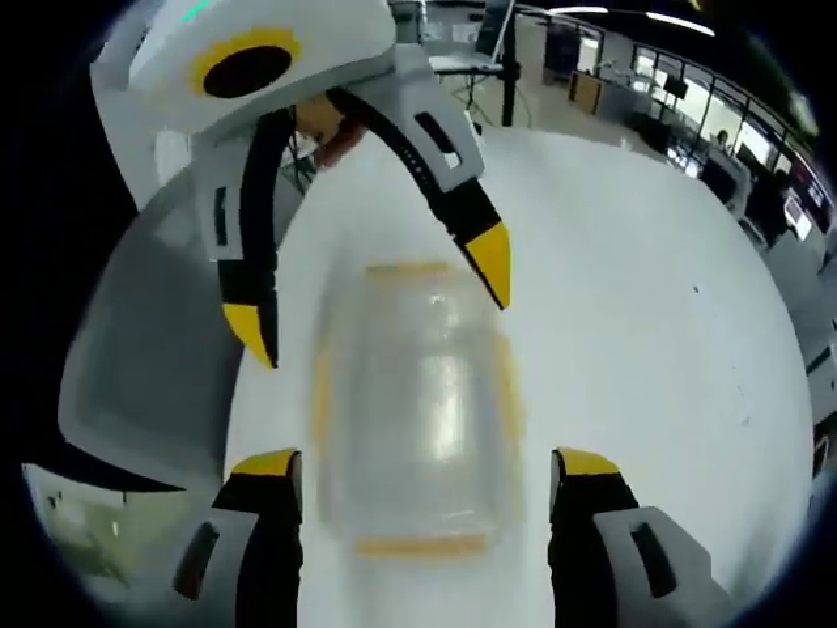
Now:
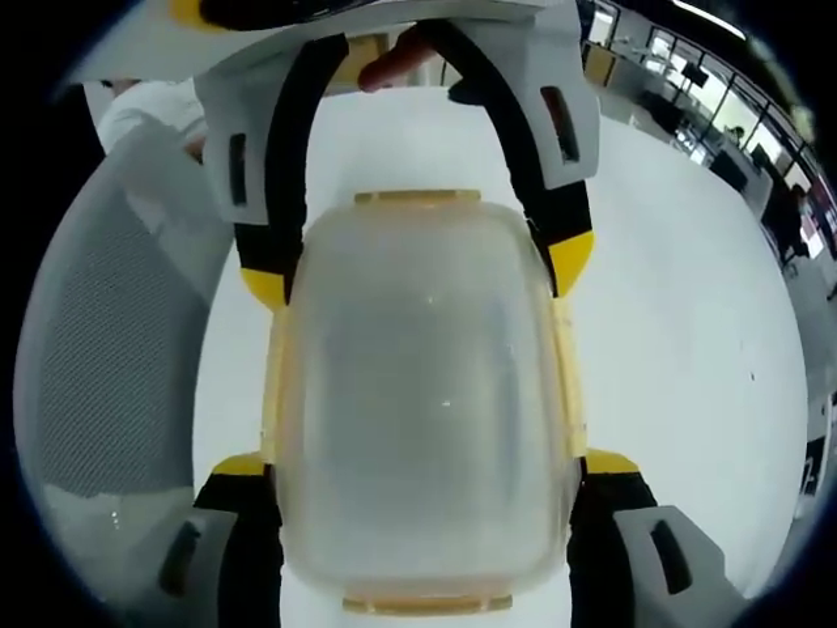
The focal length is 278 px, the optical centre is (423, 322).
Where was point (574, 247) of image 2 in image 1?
moved
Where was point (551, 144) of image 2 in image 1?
moved
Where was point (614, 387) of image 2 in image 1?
[536, 268]
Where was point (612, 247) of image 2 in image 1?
[538, 205]
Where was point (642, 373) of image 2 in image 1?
[561, 264]
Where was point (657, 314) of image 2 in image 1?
[574, 237]
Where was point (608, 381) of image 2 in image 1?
[532, 265]
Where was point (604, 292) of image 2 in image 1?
[528, 225]
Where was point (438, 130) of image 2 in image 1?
hidden
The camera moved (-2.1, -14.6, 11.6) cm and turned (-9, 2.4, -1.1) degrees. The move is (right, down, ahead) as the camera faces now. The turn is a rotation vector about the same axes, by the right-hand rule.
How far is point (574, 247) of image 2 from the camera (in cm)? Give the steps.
Same point in image 1: it moved, so can't triangulate
Estimated depth ≈ 8.6 cm
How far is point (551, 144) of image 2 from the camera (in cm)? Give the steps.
Same point in image 1: it moved, so can't triangulate
Estimated depth ≈ 5.7 cm
